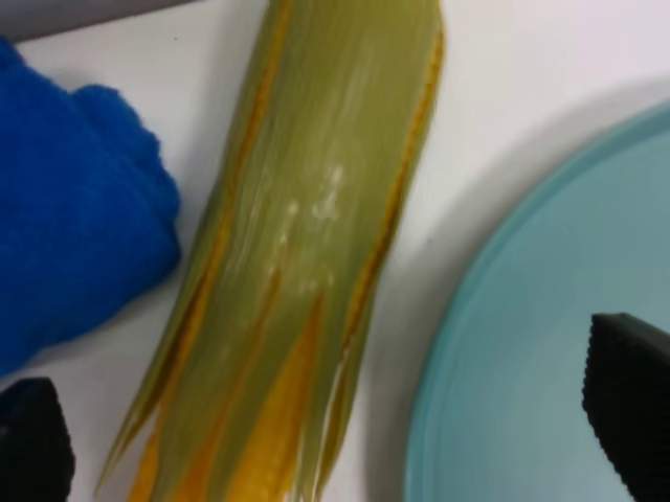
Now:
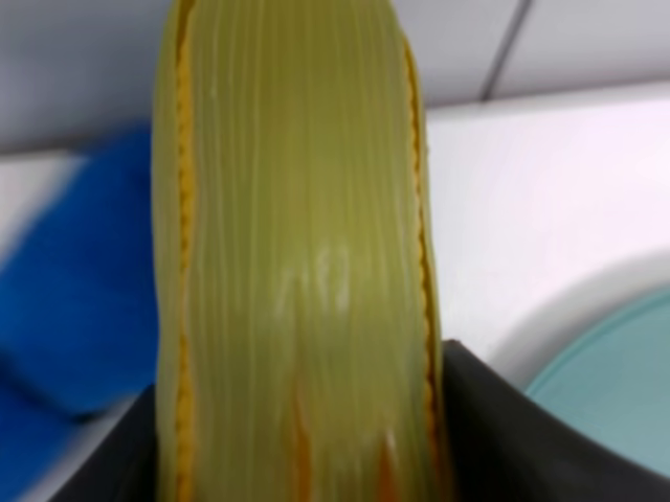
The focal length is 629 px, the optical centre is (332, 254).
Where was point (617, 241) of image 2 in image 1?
[550, 90]
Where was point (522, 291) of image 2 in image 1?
[453, 167]
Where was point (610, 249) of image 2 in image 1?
[544, 101]
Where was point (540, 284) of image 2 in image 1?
[471, 156]
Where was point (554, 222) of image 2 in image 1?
[477, 80]
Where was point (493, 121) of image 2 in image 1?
out of view
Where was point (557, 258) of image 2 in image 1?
[486, 122]
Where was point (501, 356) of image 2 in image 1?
[439, 244]
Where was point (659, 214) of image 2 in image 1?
[592, 53]
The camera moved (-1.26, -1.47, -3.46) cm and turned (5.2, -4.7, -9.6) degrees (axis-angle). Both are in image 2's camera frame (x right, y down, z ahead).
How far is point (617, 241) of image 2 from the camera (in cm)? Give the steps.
In image 1: (550, 90)
Lens distortion: small
Corrected for the turn = (550, 90) rotated by (-5.2, 4.7, 9.6) degrees = (625, 188)
Parallax in y = 188 - 241 = -53 px
Pixels from centre = 188 - 254 = -66 px
Depth = (focal length * move down - pixels from centre * move ahead) / parallax = (629 * (-1.47) - (-66) * (-3.46)) / (-53) = (-924.63 - 228.36) / (-53) = -1152.99 / (-53) = 21.8 cm
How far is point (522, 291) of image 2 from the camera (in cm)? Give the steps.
In image 1: (453, 167)
Lens distortion: small
Corrected for the turn = (453, 167) rotated by (-5.2, 4.7, 9.6) degrees = (515, 249)
Parallax in y = 249 - 291 = -42 px
Pixels from centre = 249 - 254 = -5 px
Depth = (focal length * move down - pixels from centre * move ahead) / parallax = (629 * (-1.47) - (-5) * (-3.46)) / (-42) = (-924.63 - 17.3) / (-42) = -941.93 / (-42) = 22.4 cm
